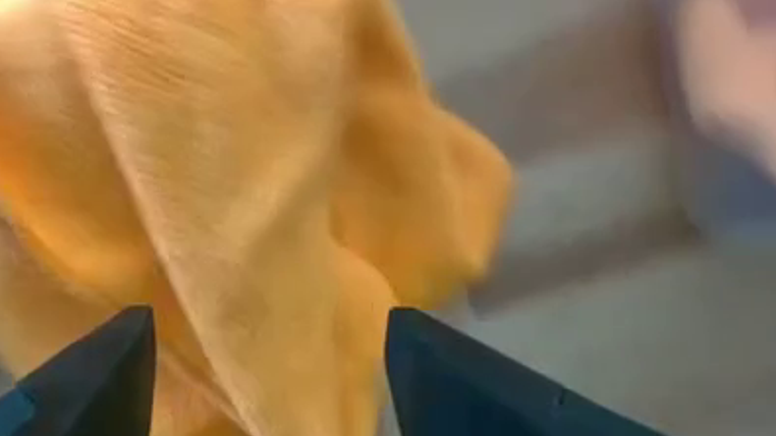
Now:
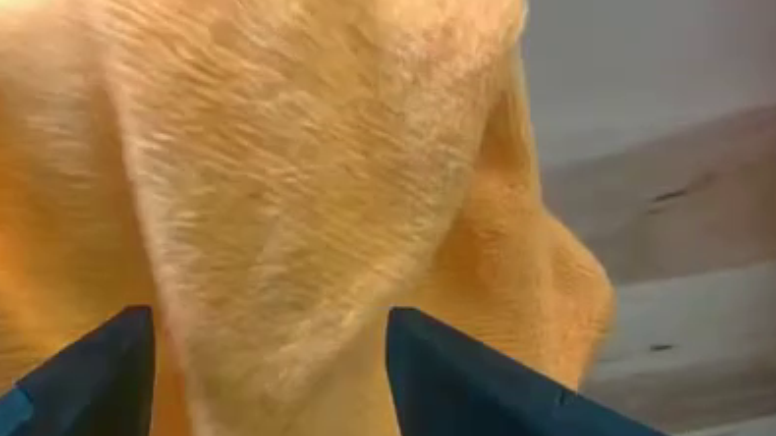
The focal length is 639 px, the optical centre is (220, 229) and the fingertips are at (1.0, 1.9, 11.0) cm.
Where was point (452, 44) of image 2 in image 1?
out of view
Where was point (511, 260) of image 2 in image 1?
[414, 150]
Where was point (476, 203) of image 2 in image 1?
[374, 105]
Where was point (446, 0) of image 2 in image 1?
out of view
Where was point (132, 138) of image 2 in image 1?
[99, 90]
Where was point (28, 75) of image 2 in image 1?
[20, 56]
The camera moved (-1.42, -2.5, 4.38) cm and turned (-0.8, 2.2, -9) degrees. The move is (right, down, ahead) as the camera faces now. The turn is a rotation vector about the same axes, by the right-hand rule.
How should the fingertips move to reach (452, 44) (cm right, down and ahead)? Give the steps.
In image 1: out of view, so can't triangulate
Estimated depth ≈ 11.2 cm
Right of the camera = (x − centre x) × depth / focal length = (452 − 220) × 11.2 / 639 = 4.1 cm
Down from the camera = (y − centre y) × depth / focal length = (44 − 229) × 11.2 / 639 = -3.2 cm
Offset = (right, down, depth) − fingertips = (4.1, -3.2, 11.2) − (1.0, 1.9, 11.0) = (3.1, -5.1, 0.2) cm
Between the fingers? no
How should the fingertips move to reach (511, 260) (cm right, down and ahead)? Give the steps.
In image 1: (414, 150)
Lens distortion: small
Without the rotation = (414, 150) rotated by (0.8, -2.2, 9) degrees = (398, 171)
Shift in x = 398 − 511 = -113 px
Pixels from centre = 398 − 220 = 178 px
Depth = (focal length × move right − pixels from centre × move ahead) / shift = (639 × (-1.42) − 178 × 4.38) / (-113) = (-907.38 − 779.64) / (-113) = -1687.02 / (-113) = 14.9 cm
Right of the camera = (x − centre x) × depth / focal length = (511 − 220) × 14.9 / 639 = 6.8 cm
Down from the camera = (y − centre y) × depth / focal length = (260 − 229) × 14.9 / 639 = 0.7 cm
Offset = (right, down, depth) − fingertips = (6.8, 0.7, 14.9) − (1.0, 1.9, 11.0) = (5.8, -1.2, 3.9) cm
Between the fingers? no
